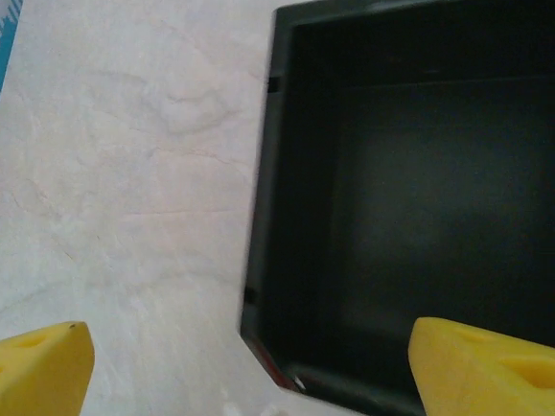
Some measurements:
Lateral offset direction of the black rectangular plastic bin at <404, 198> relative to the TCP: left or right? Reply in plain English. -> With respect to the fingers, the black rectangular plastic bin at <404, 198> is located on the right.
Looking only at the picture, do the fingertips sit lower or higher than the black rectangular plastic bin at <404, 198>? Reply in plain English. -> The fingertips are lower in the picture.
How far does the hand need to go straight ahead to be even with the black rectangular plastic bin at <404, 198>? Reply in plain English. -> Along the gripper's pointing direction, the black rectangular plastic bin at <404, 198> lies ahead of the fingertips by 11.3 centimetres.
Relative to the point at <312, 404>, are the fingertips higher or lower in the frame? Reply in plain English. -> In the frame, the fingertips appear higher than the point at <312, 404>.
